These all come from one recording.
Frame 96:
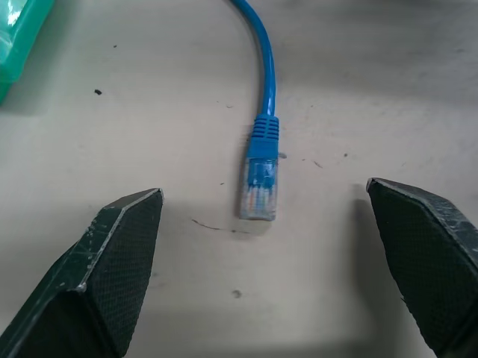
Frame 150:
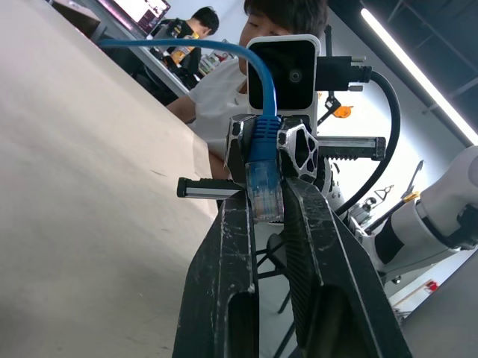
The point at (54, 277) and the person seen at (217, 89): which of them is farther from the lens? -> person seen at (217, 89)
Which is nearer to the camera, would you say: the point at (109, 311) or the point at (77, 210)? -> point at (109, 311)
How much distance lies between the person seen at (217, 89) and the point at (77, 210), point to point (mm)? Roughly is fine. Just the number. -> 777
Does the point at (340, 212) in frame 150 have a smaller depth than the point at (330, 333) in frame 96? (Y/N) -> N
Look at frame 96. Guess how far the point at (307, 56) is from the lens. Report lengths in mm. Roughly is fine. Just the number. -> 127
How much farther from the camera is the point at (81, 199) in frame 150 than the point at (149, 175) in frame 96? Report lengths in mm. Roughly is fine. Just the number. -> 106
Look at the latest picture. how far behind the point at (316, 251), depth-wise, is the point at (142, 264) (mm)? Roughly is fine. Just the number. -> 148
